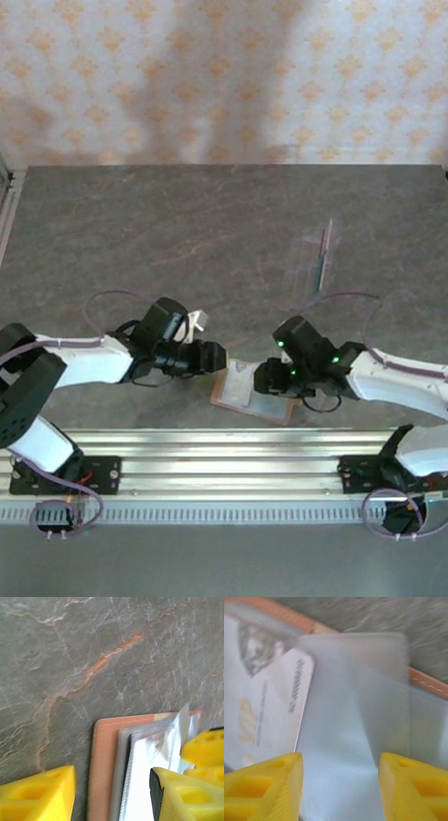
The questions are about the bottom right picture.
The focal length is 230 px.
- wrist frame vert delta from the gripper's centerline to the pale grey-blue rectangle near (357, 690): Up 28 mm.
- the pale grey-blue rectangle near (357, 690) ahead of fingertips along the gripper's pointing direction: 11 mm.
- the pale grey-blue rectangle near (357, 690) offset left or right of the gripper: Right 6 mm.
